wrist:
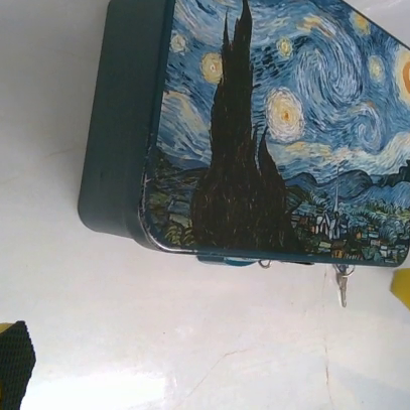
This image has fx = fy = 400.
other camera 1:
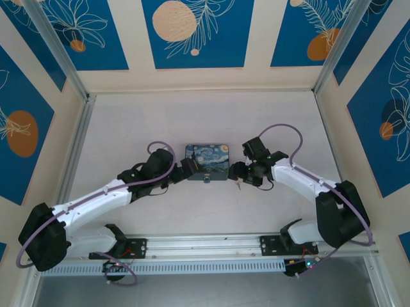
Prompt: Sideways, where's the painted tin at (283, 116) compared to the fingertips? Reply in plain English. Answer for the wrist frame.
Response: Taken left-right from the claw, the painted tin at (283, 116) is located 2.5 centimetres right.

